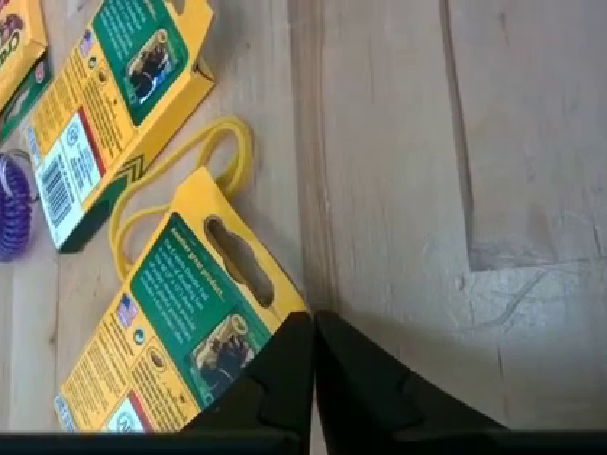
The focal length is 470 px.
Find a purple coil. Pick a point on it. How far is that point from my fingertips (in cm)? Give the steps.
Where the fingertips would meet: at (323, 340), depth ≈ 10.9 cm
Purple coil: at (7, 193), depth ≈ 21.2 cm
Forward = object depth - fingertip depth = 21.2 - 10.9 = 10.3 cm
Right of the fingertips ≈ -13.2 cm
Down from the fingertips ≈ -4.8 cm
Straight-line distance = √(forward² + right² + down²) = √(10.3² + (-13.2)² + (-4.8)²) = 17.4 cm
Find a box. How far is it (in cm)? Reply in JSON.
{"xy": [129, 87], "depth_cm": 16.9}
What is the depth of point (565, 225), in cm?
9.1
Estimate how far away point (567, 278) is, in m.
0.09
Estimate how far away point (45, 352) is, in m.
0.21
